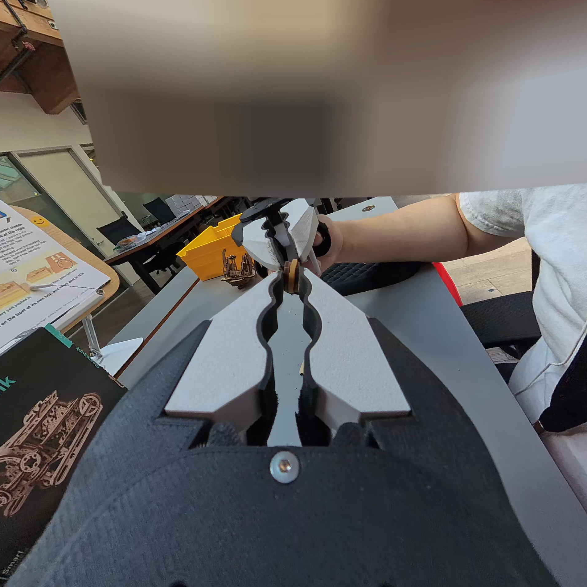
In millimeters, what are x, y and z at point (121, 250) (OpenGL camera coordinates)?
(-1665, 419, -2390)

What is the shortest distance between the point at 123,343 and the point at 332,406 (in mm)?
671

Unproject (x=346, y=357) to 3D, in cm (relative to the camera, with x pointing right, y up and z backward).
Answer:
(1.7, -2.0, -7.9)

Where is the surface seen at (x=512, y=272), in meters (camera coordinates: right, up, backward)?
(1.116, 0.107, -1.274)

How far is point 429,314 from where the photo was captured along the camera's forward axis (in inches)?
11.85

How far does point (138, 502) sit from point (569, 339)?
0.923 feet

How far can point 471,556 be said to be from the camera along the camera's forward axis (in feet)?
0.13

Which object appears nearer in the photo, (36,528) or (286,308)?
(36,528)

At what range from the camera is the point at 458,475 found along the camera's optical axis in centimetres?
5.2

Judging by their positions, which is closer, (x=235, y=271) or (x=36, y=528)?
(x=36, y=528)

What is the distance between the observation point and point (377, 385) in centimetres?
7.0

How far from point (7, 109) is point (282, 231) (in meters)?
5.95

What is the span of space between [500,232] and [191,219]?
10.162ft

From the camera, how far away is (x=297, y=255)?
16.0cm

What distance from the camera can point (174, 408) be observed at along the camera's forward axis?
65mm

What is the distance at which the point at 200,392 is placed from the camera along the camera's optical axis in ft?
0.23

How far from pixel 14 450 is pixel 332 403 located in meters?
0.37

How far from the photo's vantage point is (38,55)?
3635 mm

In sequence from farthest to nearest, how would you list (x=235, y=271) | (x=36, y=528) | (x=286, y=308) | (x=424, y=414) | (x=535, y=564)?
(x=235, y=271) → (x=286, y=308) → (x=36, y=528) → (x=424, y=414) → (x=535, y=564)

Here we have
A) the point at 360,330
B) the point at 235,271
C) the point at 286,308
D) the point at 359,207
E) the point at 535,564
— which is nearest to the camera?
the point at 535,564

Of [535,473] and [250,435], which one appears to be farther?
[250,435]

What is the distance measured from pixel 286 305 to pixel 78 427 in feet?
1.05

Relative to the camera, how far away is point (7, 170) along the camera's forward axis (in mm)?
3497
